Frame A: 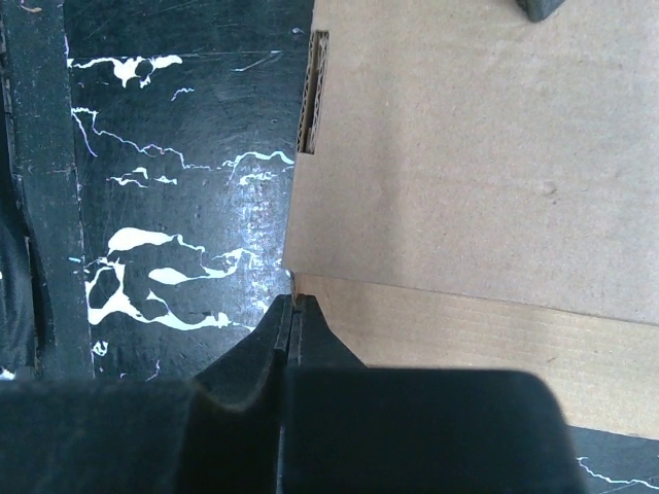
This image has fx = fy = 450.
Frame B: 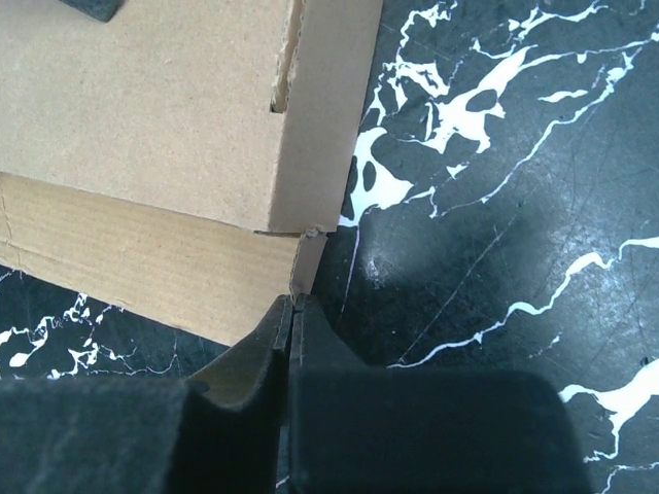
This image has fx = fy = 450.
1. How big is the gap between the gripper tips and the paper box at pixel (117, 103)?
8.2 cm
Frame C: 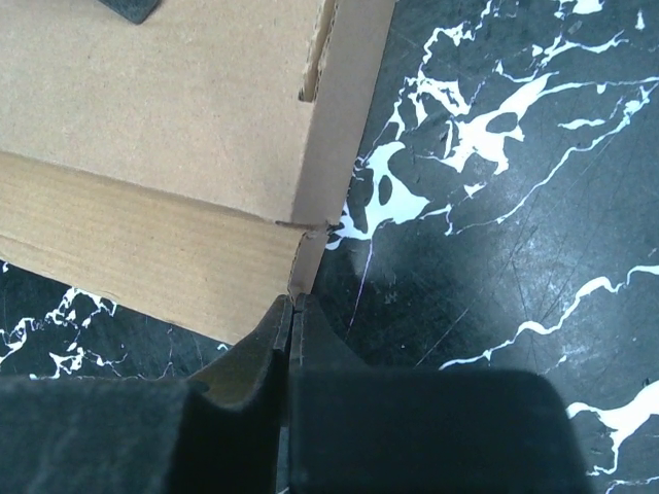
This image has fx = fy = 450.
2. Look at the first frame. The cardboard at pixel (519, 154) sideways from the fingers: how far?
Right 5.6 cm
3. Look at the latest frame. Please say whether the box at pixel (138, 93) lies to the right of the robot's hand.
No
